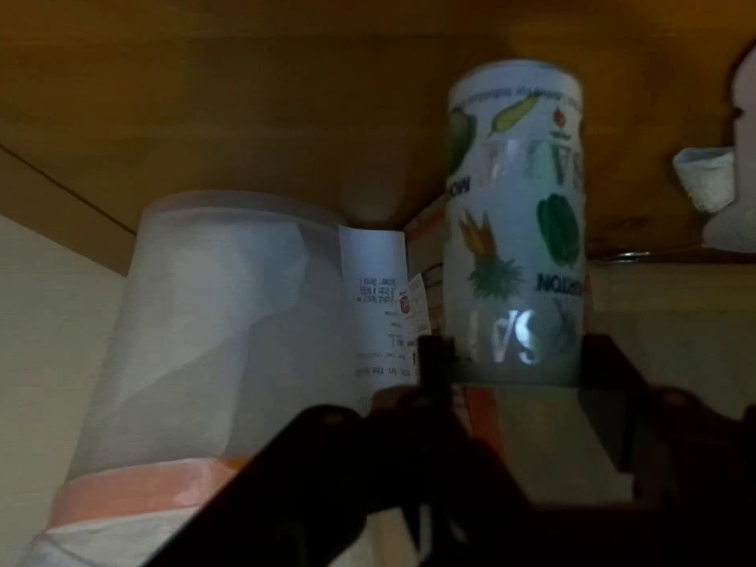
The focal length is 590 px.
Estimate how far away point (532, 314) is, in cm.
15.4
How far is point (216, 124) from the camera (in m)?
0.301
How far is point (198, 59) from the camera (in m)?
0.248
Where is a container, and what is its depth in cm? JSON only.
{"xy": [514, 226], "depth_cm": 15.7}
